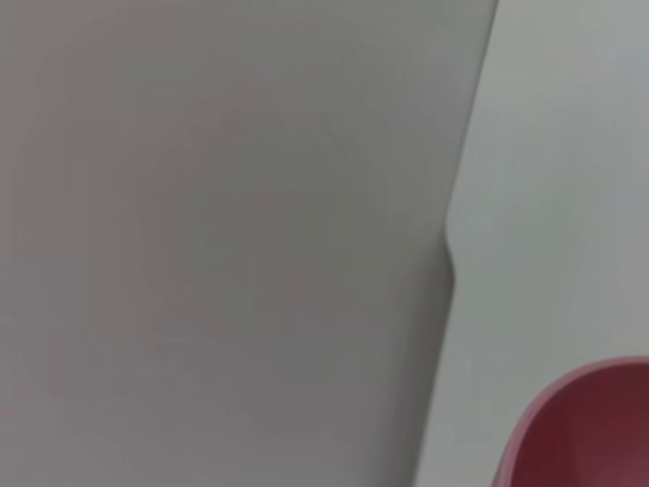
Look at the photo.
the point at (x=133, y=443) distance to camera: 36.5 centimeters.
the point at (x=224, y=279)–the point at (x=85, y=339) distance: 8.8 centimeters.
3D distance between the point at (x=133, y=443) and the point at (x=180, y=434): 2.8 centimeters.
